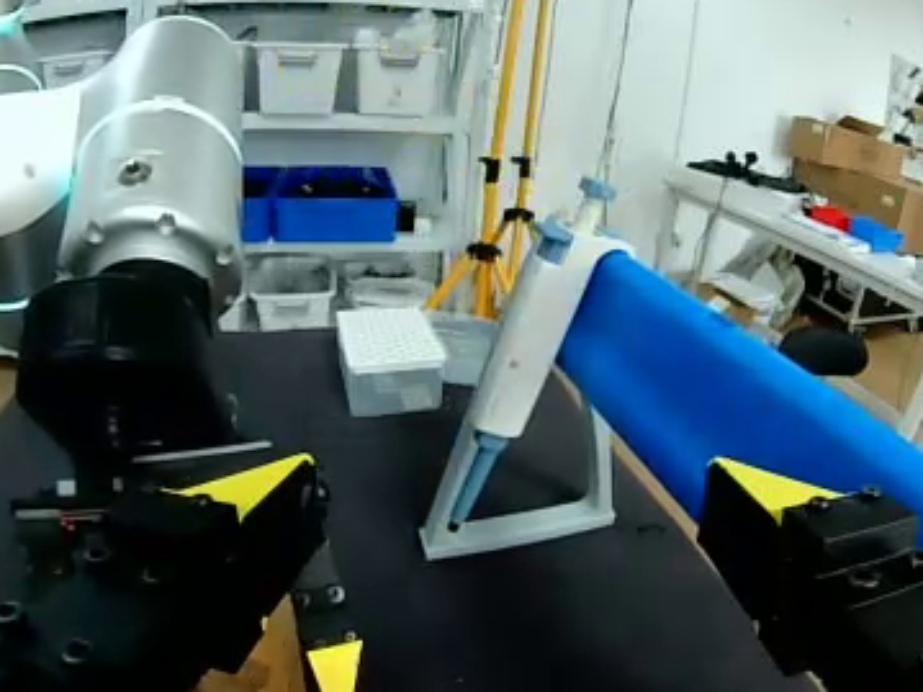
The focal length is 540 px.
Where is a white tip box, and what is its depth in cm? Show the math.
Position in the image: (389, 364)
Endpoints: (341, 364), (446, 355)
Span in pixels = √((446 - 341)² + (364 - 355)²) = 105 px
Real span ≈ 11.1 cm
Distance = focal length × real span / span in pixels = 540 × 11.1 / 105 = 57.1 cm
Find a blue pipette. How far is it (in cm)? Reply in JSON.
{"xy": [551, 299], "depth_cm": 26.7}
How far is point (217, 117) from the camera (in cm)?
24.7
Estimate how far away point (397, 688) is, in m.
0.27
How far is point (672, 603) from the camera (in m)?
0.35
